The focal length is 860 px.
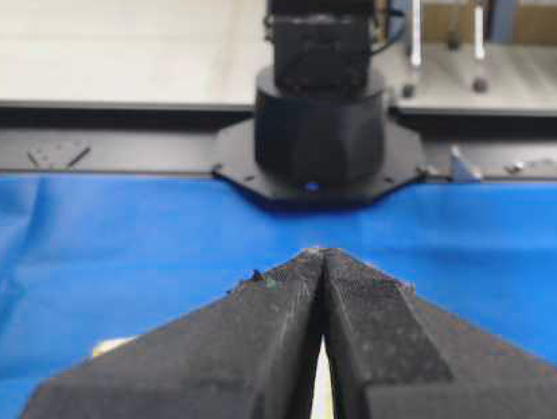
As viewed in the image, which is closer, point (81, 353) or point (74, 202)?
point (81, 353)

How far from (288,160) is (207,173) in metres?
0.088

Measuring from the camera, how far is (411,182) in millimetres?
799

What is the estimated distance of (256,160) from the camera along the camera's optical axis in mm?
823

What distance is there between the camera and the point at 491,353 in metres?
0.077

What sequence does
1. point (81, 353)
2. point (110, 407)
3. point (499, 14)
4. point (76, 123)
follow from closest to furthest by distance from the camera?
point (110, 407) → point (81, 353) → point (76, 123) → point (499, 14)

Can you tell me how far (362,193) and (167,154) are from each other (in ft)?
0.730

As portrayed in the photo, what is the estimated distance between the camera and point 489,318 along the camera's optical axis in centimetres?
63.0

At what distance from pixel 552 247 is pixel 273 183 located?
0.252 metres

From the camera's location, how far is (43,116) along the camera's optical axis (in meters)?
0.940

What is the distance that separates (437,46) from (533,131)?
260.9 centimetres

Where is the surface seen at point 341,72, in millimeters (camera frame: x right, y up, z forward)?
(55, 120, 751)

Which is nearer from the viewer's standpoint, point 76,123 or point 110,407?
point 110,407

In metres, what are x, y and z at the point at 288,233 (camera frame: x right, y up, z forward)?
(0.009, -0.021, 0.733)

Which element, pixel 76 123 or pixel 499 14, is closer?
pixel 76 123

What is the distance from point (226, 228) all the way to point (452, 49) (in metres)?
2.849

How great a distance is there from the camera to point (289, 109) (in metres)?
0.758

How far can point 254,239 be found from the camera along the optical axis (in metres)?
0.727

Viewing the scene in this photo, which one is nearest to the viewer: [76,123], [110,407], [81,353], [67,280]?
[110,407]

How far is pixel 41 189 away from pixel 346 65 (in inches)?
11.79

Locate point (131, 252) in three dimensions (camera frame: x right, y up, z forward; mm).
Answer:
(-121, -36, 710)

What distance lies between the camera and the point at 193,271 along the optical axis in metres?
0.685

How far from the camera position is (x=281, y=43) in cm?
73.9
